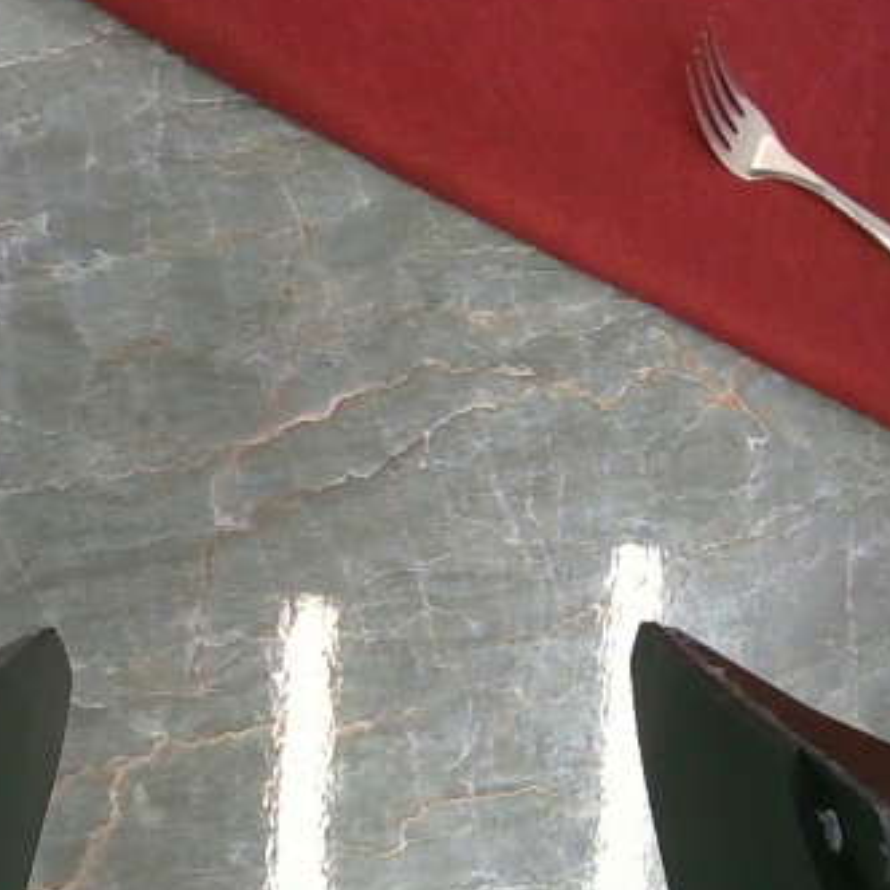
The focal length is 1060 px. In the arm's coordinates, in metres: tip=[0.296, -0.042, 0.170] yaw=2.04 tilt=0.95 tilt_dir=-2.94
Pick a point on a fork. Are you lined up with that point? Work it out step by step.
Fork: pixel (738, 135)
Where the gripper would land if lowered straight down: (161, 598)
Error right in the image ≈ 0.196 m
Error up in the image ≈ 0.155 m
Image right, in the arm's axes = (cos(yaw), sin(yaw)) = (cos(2.04), sin(2.04)) = (-0.452, 0.892)
Image up, in the arm's axes = (-sin(yaw), cos(yaw)) = (-0.892, -0.452)
Move = error right × image right + error up × image up = 0.196 × (-0.452, 0.892) + 0.155 × (-0.892, -0.452) = (-0.227, 0.105) m
New position = tip + move = (0.296, -0.042) + (-0.227, 0.105) = (0.069, 0.063) m
Length of the move = √((-0.227)² + 0.105²) = 0.250 m
Lined up (within 0.02 m)? 0.250 ≥ 0.02, so no
